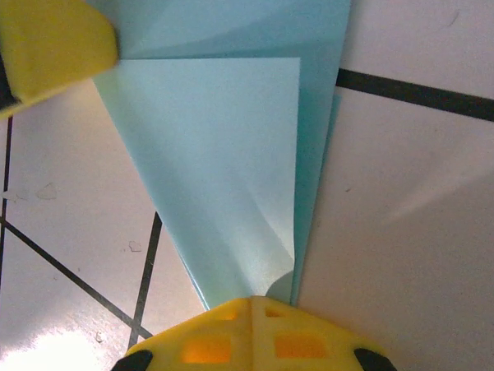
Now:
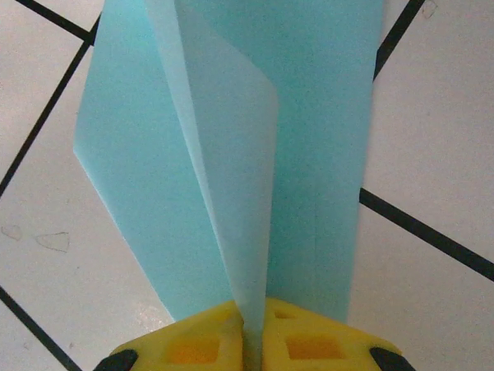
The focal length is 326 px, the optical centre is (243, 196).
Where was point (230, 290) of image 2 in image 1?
[164, 189]
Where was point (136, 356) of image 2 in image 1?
on the gripper
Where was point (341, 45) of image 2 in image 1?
out of view
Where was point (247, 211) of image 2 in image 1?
[156, 113]
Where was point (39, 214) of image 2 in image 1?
[33, 174]
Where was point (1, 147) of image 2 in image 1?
out of view
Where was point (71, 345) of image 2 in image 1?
[79, 269]
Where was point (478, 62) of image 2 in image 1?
out of view
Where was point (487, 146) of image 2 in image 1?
out of view
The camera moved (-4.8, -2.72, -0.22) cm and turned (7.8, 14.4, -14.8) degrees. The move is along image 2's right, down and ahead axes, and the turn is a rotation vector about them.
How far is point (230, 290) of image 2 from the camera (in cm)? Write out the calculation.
Same point in image 1: (164, 189)
Lens distortion: small
Corrected for the turn = (164, 189) rotated by (-7.8, -14.4, 14.8) degrees = (69, 201)
Shift in x = 69 - 230 = -161 px
Pixels from centre = 69 - 243 = -174 px
Depth = (focal length * move right - pixels from centre * move ahead) / shift = (326 * (-4.8) - (-174) * (-0.22)) / (-161) = (-1564.8 - 38.28) / (-161) = -1603.08 / (-161) = 10.0 cm
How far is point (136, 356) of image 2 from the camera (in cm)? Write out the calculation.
Same point in image 1: it moves with the camera, so can't triangulate
Depth ≈ 6.1 cm
